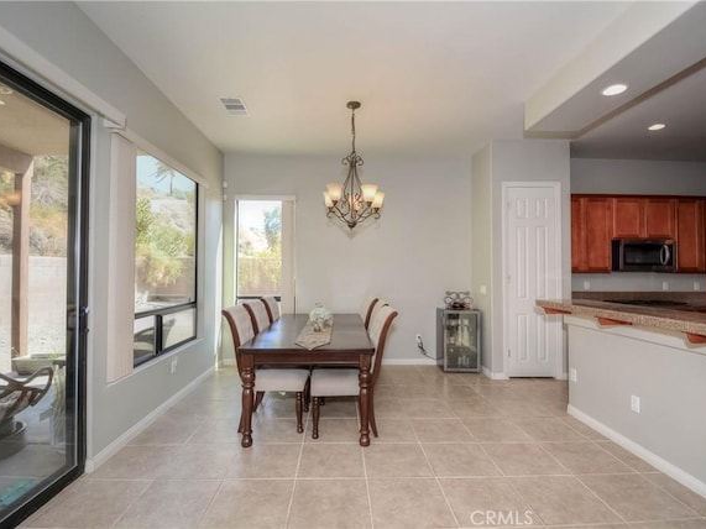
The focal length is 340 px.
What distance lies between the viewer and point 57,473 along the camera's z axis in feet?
6.41

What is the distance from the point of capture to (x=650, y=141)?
13.2ft

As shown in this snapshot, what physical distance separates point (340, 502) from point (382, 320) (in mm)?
1228

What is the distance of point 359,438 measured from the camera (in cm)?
261

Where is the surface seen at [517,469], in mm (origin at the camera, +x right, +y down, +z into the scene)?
(1062, 1325, 2246)

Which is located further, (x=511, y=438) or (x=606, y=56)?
(x=511, y=438)

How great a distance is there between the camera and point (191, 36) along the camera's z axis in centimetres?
226

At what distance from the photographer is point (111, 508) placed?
1811 mm

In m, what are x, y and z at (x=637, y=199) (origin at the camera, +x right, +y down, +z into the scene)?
(3.59, -0.82, 4.43)

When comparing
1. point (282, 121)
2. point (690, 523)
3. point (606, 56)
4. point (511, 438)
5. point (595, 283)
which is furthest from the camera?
point (595, 283)

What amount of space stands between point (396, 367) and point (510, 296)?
5.60ft

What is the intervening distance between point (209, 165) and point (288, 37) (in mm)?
2321

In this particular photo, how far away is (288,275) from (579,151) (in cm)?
407

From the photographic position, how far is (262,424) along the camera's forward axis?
9.35ft

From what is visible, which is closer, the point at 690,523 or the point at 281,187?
the point at 690,523

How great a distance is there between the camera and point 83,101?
6.56ft

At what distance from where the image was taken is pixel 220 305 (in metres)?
4.52

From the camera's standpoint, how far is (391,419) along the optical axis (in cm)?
295

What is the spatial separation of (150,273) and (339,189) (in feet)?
6.20

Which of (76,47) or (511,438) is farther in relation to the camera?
(511,438)

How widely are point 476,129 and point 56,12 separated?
359 cm

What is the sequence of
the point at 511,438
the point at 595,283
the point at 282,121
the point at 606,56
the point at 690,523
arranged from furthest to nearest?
1. the point at 595,283
2. the point at 282,121
3. the point at 511,438
4. the point at 606,56
5. the point at 690,523

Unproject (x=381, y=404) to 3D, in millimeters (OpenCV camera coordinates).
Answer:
(267, 1342, 3283)
